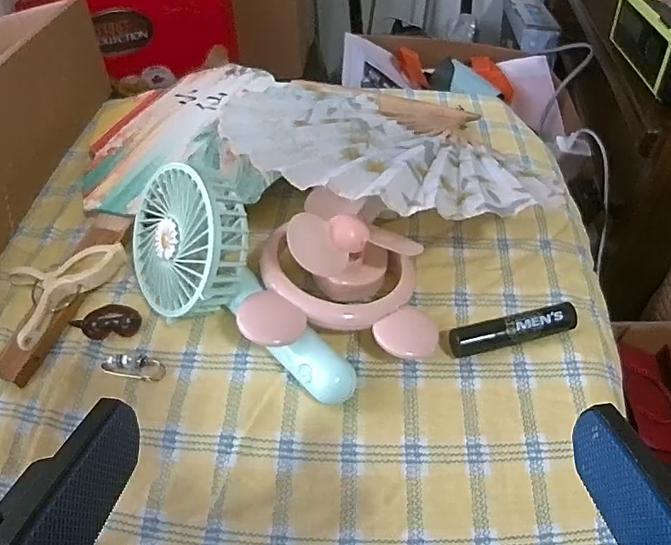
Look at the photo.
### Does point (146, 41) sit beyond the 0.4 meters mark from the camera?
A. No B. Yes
B

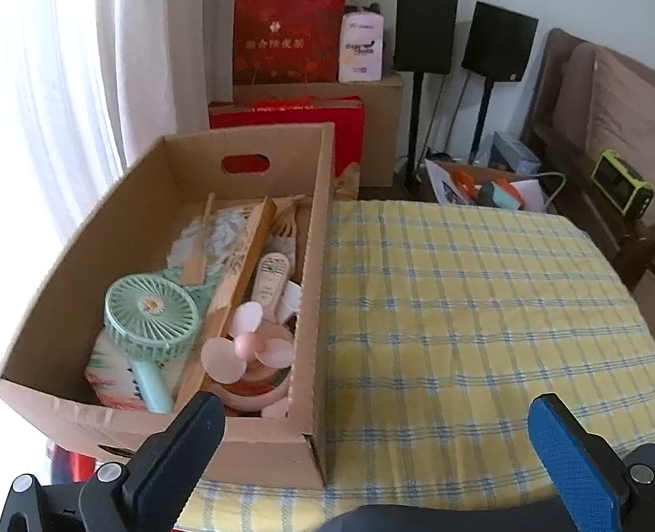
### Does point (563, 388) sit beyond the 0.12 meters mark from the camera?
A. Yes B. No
A

